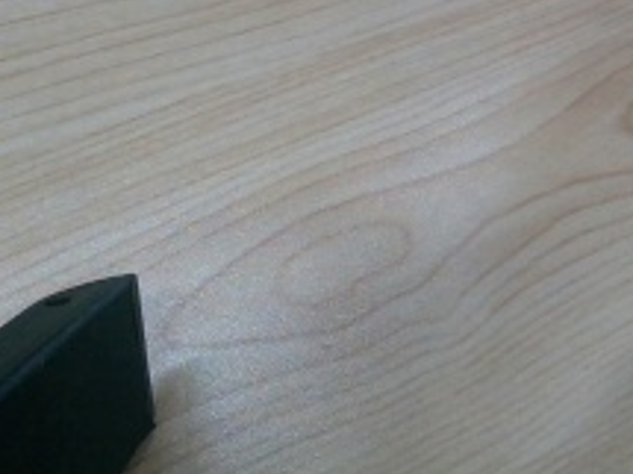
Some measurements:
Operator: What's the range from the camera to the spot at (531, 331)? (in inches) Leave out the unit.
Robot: 4.0
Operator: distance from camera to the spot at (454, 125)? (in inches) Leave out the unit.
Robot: 5.0
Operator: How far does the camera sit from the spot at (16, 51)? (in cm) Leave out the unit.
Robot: 13.9
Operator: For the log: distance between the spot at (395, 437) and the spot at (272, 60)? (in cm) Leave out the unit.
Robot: 8.1
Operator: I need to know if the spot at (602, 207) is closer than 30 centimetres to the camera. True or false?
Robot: True.
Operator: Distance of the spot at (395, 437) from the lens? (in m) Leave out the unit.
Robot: 0.094
